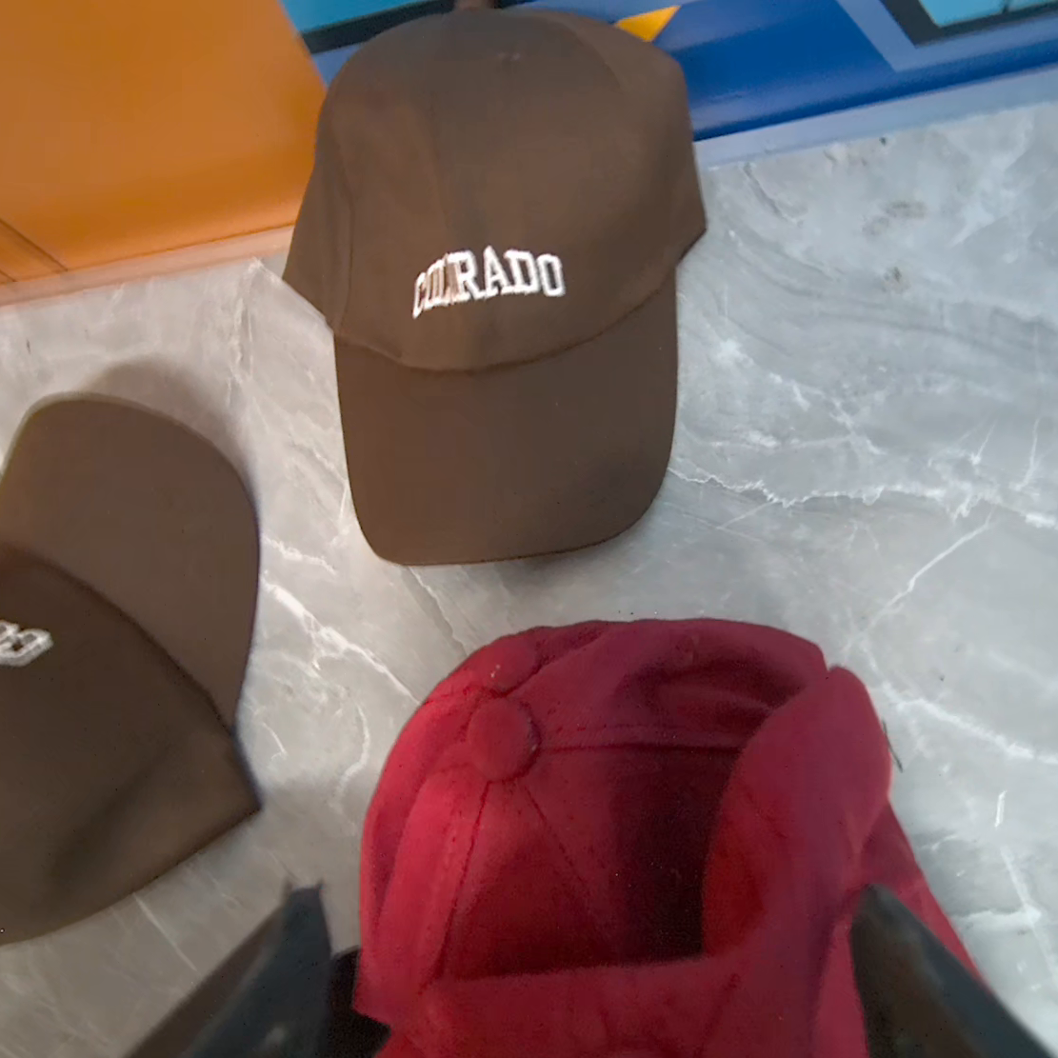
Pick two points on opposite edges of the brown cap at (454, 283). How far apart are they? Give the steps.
True span ≈ 19.5 cm
Edge pixels: (290, 258), (675, 318)
Apparent span = √((675 − 290)² + (318 − 258)²) = 390 px
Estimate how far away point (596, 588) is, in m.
0.282
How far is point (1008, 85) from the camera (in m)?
0.314
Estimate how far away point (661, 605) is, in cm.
27.7
